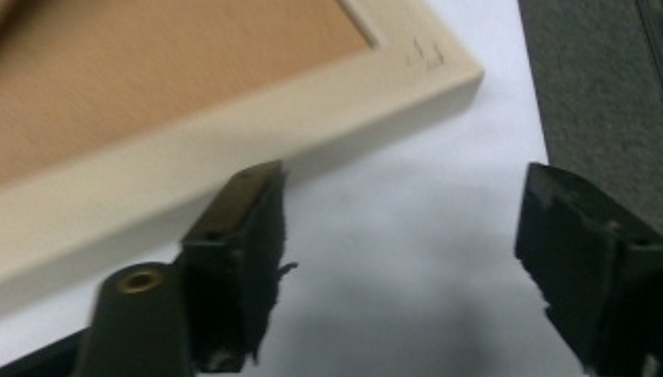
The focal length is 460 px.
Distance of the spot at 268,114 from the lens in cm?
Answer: Approx. 13.2 cm
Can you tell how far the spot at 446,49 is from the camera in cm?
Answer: Approx. 14.2 cm
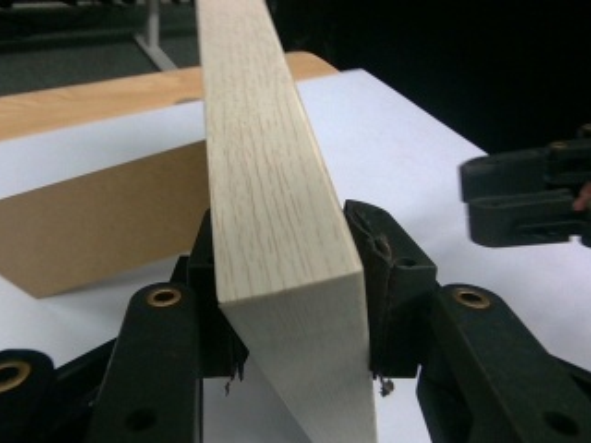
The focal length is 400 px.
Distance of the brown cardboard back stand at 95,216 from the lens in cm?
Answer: Approx. 22.4 cm
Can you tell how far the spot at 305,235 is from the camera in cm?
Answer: Approx. 6.9 cm
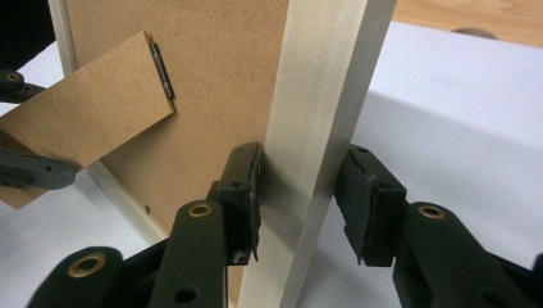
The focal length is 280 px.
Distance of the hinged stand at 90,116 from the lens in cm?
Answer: Approx. 17.6 cm
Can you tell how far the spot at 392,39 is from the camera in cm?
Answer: Approx. 27.4 cm
